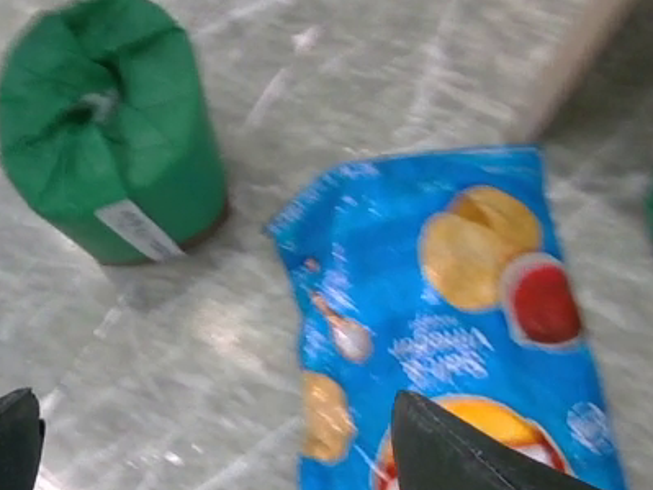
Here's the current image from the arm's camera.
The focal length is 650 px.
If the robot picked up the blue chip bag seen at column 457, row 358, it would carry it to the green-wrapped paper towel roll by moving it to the left in the frame.
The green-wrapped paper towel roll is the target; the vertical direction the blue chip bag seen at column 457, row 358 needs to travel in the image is up.
